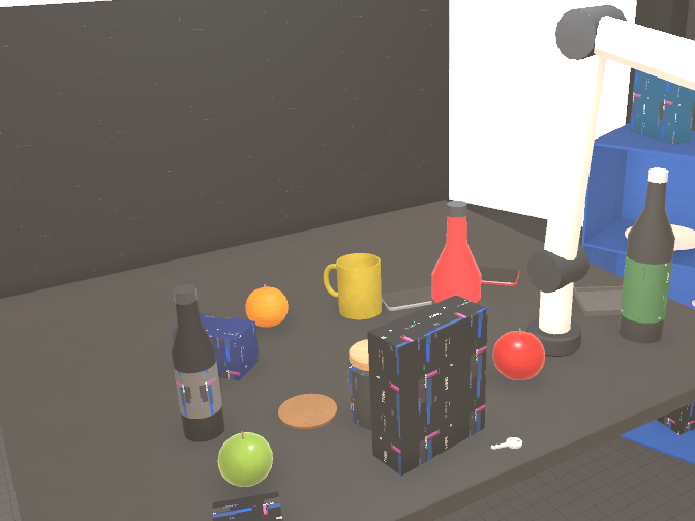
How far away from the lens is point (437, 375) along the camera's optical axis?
1006 millimetres

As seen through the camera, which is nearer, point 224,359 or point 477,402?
point 477,402

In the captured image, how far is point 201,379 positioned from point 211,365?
0.024m

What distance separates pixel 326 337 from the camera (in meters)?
1.390

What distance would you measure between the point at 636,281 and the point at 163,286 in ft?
3.122

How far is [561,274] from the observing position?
47.95 inches

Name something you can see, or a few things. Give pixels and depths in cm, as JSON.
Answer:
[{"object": "bottle", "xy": [195, 371], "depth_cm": 107.1}, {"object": "coaster", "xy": [307, 410], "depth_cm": 116.7}, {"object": "phone", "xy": [406, 299], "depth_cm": 150.2}]

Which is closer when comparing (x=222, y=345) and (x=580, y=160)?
(x=580, y=160)

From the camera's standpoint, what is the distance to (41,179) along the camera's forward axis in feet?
5.192

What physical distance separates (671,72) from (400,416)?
21.67 inches

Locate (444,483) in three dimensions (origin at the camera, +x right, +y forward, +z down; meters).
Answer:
(0.127, 1.000, 0.294)

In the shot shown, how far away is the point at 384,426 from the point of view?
1018mm

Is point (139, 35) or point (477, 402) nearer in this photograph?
point (477, 402)

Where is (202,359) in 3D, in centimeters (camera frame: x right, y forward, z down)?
(-20.2, 106.8, 13.7)

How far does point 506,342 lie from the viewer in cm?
119.7

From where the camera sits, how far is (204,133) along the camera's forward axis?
5.618 ft

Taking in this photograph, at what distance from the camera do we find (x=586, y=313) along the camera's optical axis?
1.412 m

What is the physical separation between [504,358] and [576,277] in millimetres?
193
